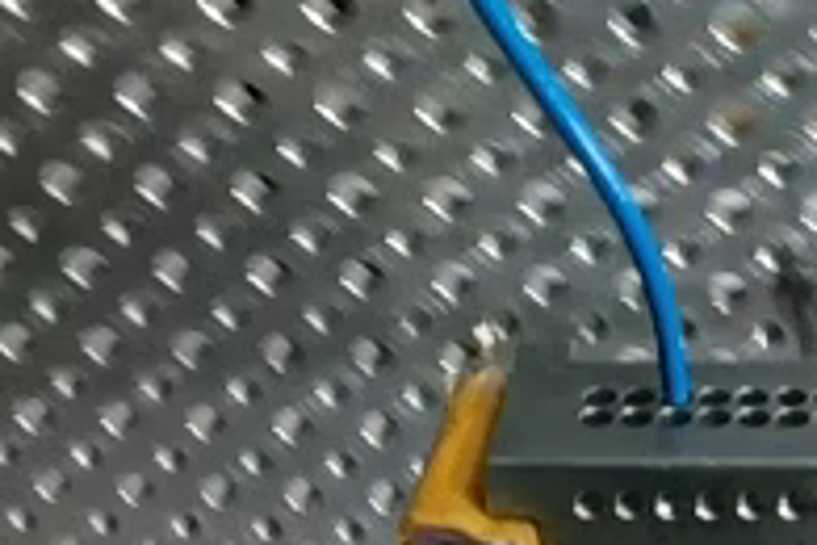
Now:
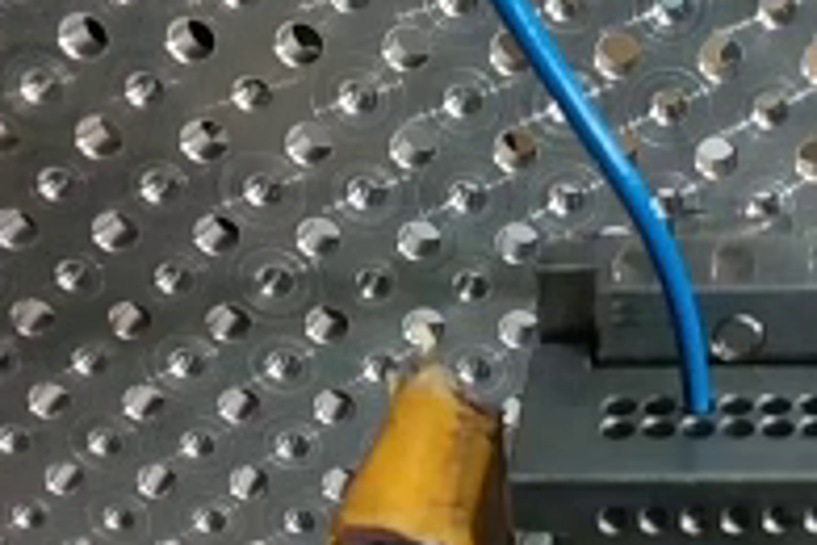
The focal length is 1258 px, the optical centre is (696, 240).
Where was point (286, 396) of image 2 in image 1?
[341, 419]
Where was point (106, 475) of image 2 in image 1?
[172, 487]
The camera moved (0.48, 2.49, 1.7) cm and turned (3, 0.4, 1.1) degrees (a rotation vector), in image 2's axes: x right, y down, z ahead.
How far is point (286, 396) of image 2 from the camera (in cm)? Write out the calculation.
Same point in image 1: (341, 419)
Lens distortion: small
Without the rotation = (341, 419) rotated by (-3, -0.4, -1.1) degrees = (332, 494)
Shift in y = 494 − 396 = 98 px
Pixels from centre = 494 − 240 = 254 px
Depth = (focal length × move down − pixels from centre × move ahead) ÷ shift = (1258 × 2.49 − 254 × 1.7) ÷ 98 = (3132.42 − 431.8) ÷ 98 = 2700.62 ÷ 98 = 27.6 cm
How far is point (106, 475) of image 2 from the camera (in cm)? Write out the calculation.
Same point in image 1: (172, 487)
Lens distortion: small
Without the rotation = (172, 487) rotated by (-3, -0.4, -1.1) degrees = (161, 567)
Shift in y = 567 − 475 = 92 px
Pixels from centre = 567 − 240 = 327 px
Depth = (focal length × move down − pixels from centre × move ahead) ÷ shift = (1258 × 2.49 − 327 × 1.7) ÷ 92 = (3132.42 − 555.9) ÷ 92 = 2576.52 ÷ 92 = 28.0 cm
